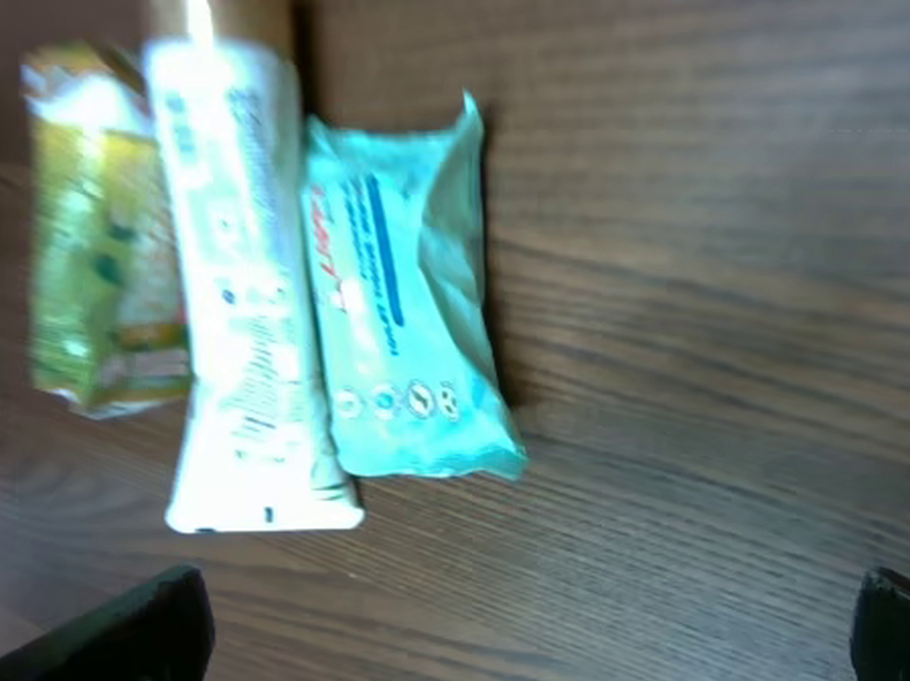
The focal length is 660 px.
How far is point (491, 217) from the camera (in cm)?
23.0
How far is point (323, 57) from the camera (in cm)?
24.4
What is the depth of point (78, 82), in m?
0.23
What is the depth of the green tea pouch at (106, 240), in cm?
25.0
